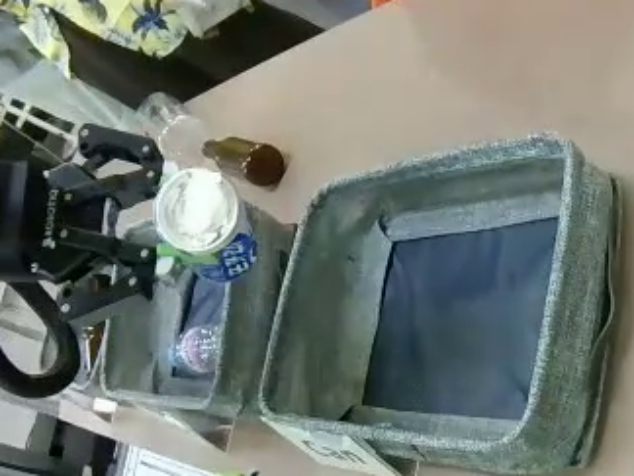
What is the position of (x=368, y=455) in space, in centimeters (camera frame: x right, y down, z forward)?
(3.8, 17.1, 53.6)

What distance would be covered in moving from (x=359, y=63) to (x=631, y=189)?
0.443 meters

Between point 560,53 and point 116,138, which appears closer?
point 116,138

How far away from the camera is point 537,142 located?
1.543ft

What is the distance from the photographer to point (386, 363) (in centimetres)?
61.4

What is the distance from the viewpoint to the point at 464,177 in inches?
21.81

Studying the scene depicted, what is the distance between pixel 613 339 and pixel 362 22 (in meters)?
0.573

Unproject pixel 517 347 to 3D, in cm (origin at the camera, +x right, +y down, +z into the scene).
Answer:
(14.9, 8.2, 50.9)

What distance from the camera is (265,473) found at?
0.697 metres

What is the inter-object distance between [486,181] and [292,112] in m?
0.435

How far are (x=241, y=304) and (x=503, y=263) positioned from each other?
27.3 cm

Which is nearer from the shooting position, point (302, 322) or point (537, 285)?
point (537, 285)

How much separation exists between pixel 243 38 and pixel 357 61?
0.618 metres

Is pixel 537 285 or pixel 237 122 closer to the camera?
pixel 537 285

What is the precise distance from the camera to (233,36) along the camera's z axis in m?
1.396

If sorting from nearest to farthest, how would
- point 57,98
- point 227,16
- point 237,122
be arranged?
point 237,122, point 227,16, point 57,98

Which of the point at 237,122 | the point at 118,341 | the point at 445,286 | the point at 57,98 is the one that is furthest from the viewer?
the point at 57,98

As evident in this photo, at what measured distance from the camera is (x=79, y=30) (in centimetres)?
133.3

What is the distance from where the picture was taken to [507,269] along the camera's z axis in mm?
544

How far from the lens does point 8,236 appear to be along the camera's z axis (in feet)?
1.331

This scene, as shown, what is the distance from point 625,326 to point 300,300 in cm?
29.3

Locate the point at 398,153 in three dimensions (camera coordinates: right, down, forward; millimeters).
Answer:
(83, -87, 723)

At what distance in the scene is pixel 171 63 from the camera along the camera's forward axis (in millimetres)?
1418
